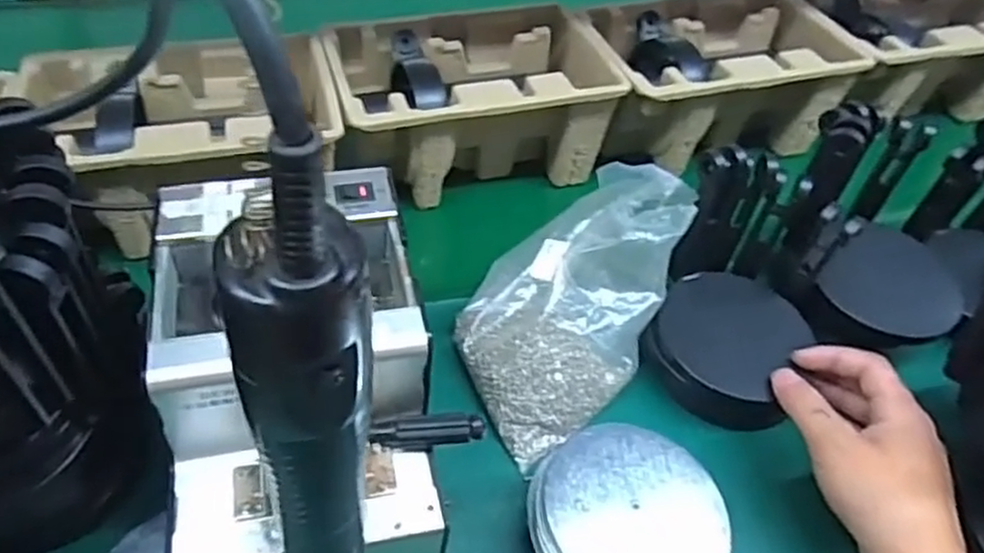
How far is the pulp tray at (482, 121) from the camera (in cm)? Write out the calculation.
Edge pixels: (342, 121), (630, 87)
Physical span ≈ 25.1 cm
Apparent span = √((630 − 342)² + (121 − 87)²) = 290 px
Focal length ≈ 720 px
Depth = focal length × physical span ÷ apparent span = 720 × 25.1 ÷ 290 = 62.3 cm
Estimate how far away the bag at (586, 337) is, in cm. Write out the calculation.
Edge pixels: (481, 402), (694, 191)
Physical span ≈ 19.6 cm
Apparent span = √((694 − 481)² + (402 − 191)²) = 300 px
Depth = focal length × physical span ÷ apparent span = 720 × 19.6 ÷ 300 = 47.0 cm
